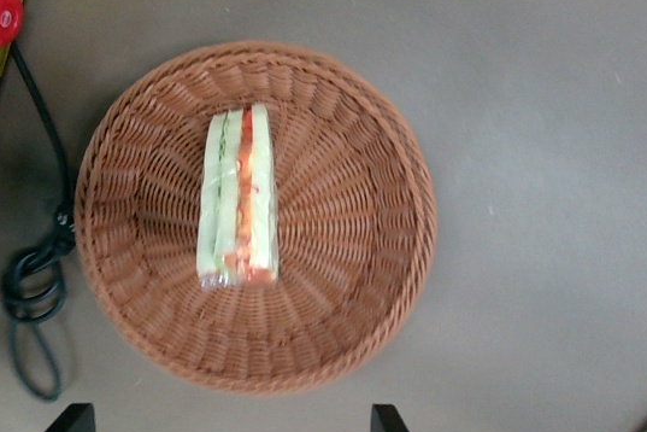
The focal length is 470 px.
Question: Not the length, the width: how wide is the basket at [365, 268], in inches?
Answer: 11.4 inches

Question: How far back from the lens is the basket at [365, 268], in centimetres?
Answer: 42.6 centimetres

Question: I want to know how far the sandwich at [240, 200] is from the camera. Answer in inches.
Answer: 12.9 inches

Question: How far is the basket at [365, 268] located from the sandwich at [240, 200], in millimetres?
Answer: 153 millimetres

